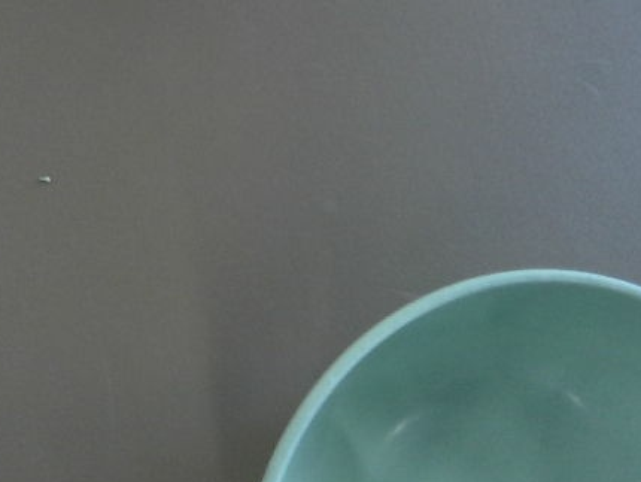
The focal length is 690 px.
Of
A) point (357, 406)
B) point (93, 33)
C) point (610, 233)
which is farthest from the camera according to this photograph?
point (610, 233)

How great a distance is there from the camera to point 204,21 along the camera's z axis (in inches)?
8.37

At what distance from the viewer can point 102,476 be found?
189mm

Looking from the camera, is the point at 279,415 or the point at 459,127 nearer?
the point at 279,415

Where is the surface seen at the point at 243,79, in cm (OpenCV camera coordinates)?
(-2.4, -5.0, 21.2)

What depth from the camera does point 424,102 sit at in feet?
0.730

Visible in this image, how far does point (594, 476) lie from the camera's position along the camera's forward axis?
0.205m

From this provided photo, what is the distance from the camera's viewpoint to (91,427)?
7.49 inches

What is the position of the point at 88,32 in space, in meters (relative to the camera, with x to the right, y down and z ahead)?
(-0.071, -0.064, 0.205)

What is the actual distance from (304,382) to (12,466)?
0.083m

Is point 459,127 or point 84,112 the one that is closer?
point 84,112

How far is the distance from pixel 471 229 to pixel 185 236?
0.289 ft

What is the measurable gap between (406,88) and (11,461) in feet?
0.524

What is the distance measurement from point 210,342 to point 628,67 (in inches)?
6.48

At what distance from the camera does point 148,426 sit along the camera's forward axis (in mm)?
193

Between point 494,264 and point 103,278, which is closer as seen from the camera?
point 103,278

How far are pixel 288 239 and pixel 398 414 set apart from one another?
0.192ft

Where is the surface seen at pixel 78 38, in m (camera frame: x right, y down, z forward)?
(-0.074, -0.062, 0.204)

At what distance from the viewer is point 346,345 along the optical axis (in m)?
0.207

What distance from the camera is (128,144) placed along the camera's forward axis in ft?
0.665

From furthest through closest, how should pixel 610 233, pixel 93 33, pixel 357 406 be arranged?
pixel 610 233, pixel 93 33, pixel 357 406

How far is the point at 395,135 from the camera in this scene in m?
0.219
